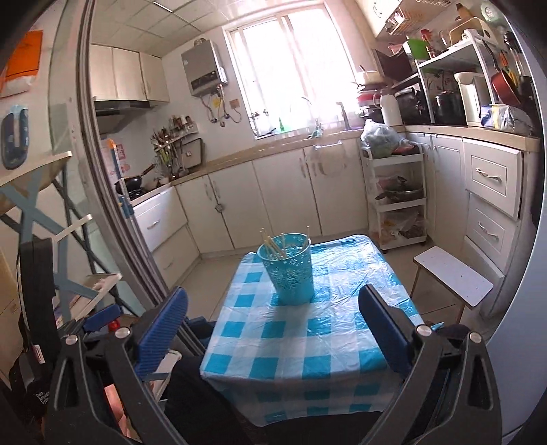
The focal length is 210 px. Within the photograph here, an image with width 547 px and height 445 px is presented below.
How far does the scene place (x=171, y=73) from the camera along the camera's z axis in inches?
63.93

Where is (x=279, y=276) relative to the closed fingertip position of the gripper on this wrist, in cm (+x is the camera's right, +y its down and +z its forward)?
(1.3, 7.6, 36.2)

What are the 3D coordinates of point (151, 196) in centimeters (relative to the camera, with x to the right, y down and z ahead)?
(-88.8, -23.4, 134.2)

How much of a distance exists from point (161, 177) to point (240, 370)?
2.138m

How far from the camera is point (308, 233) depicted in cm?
158.4

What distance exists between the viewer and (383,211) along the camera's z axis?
1.143 meters

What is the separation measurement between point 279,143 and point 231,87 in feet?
2.493

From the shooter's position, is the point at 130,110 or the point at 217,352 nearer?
the point at 217,352

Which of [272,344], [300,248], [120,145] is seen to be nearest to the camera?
[272,344]

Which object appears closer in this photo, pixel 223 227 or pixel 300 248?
pixel 300 248

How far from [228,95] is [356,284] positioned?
77.35 inches

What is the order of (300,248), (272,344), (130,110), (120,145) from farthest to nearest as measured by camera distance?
(120,145) > (130,110) > (300,248) > (272,344)

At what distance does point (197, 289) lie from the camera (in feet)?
4.877

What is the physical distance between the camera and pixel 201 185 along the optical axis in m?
1.569

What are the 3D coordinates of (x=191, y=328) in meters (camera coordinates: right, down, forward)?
(-0.373, 0.453, 0.836)

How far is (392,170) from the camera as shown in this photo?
3.932 ft

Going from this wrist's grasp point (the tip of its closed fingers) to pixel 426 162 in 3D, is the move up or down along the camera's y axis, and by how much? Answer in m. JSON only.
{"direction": "up", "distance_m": 0.424}

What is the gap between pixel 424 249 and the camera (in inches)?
43.97

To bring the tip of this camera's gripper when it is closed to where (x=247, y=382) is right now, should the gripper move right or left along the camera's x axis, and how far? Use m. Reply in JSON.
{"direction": "left", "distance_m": 0.054}

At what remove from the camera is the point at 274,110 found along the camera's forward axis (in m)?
1.768

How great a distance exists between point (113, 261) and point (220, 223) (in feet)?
3.913

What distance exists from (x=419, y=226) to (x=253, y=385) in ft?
4.391

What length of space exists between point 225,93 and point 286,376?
2149mm

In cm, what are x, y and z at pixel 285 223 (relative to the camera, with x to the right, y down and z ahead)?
(8.9, -4.6, 158.6)

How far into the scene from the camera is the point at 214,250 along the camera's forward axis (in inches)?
72.04

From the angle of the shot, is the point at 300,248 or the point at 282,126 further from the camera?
the point at 282,126

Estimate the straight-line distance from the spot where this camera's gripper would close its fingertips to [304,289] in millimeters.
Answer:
409
